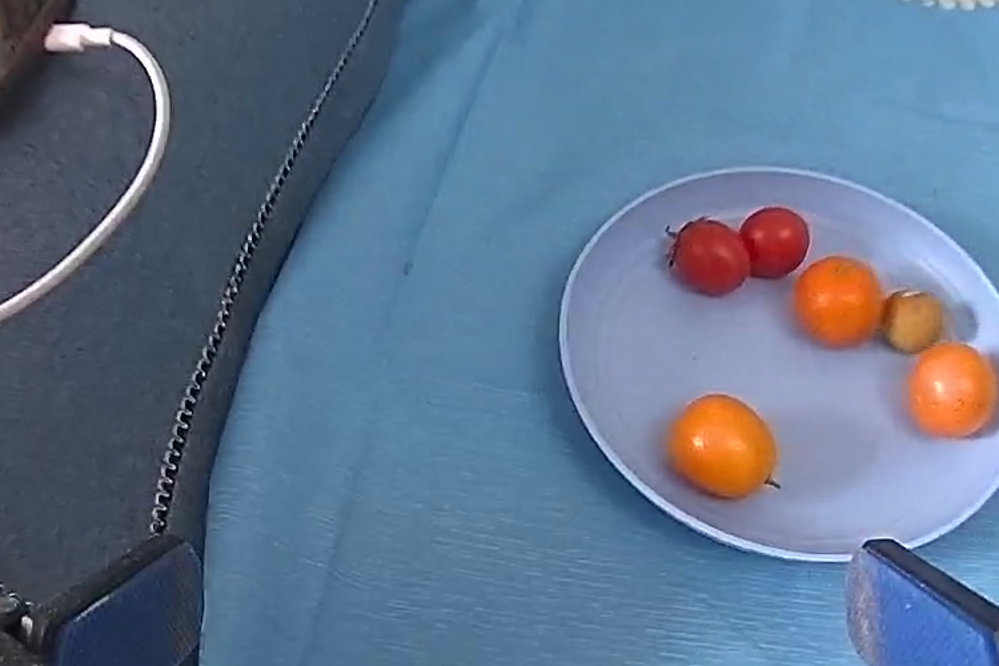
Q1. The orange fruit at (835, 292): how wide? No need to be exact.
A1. 0.04 m

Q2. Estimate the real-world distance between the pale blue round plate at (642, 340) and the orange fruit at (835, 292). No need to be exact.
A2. 0.08 m

